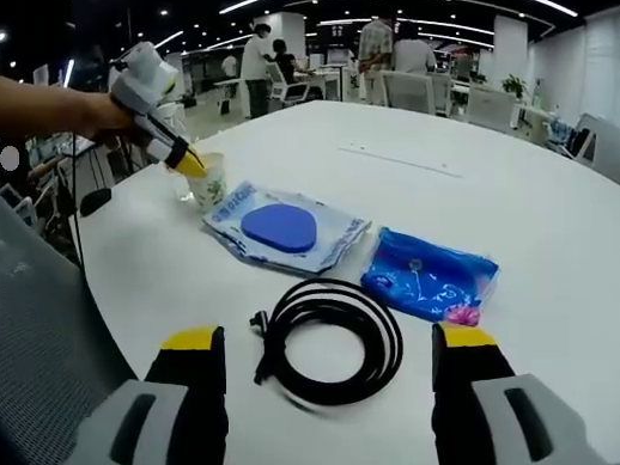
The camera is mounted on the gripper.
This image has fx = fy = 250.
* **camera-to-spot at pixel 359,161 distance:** 51 cm
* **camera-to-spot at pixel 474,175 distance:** 45 cm
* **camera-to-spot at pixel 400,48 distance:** 203 cm
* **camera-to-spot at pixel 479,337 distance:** 8 cm
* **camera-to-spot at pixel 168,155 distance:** 27 cm
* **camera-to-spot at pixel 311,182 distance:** 45 cm
